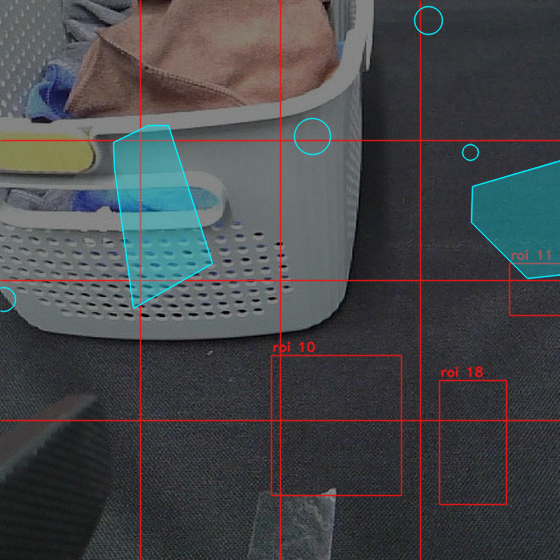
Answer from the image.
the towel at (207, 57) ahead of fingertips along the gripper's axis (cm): 42.1
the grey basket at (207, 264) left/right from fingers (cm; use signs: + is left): 8.1
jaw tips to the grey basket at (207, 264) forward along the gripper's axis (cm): 23.4
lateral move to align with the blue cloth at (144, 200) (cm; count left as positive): 13.5
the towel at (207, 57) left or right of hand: left
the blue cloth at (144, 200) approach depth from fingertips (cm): 30.6
